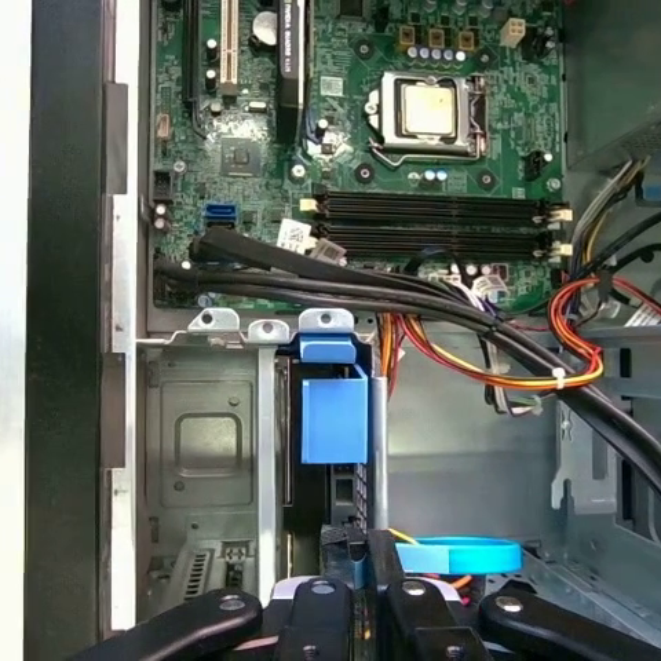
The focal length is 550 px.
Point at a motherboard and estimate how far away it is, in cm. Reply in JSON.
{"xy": [366, 134], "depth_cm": 31.9}
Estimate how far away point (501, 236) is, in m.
0.323
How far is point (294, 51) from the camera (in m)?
0.245
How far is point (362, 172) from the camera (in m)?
0.317
